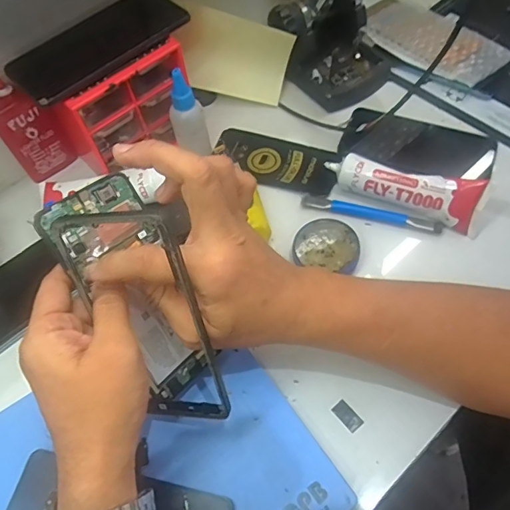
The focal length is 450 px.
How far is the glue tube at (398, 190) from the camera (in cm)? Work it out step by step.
Opposite edges: (324, 165), (484, 196)
Actual size across the line of sight ≈ 15.9 cm
Size in pixels = sqrt((484 - 324)^2 + (196 - 165)^2) = 163 px
Depth = focal length * actual size / size in pixels = 450 * 15.9 / 163 = 43.9 cm
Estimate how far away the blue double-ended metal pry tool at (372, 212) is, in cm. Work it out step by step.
Opposite edges: (302, 199), (443, 228)
Actual size across the line of sight ≈ 14.5 cm
Size in pixels = sqrt((443 - 302)^2 + (228 - 199)^2) = 144 px
Depth = focal length * actual size / size in pixels = 450 * 14.5 / 144 = 45.3 cm
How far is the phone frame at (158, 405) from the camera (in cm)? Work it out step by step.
Opposite edges: (104, 212), (190, 416)
Actual size across the line of sight ≈ 14.4 cm
Size in pixels = sqrt((190 - 104)^2 + (416 - 212)^2) = 221 px
Depth = focal length * actual size / size in pixels = 450 * 14.4 / 221 = 29.3 cm
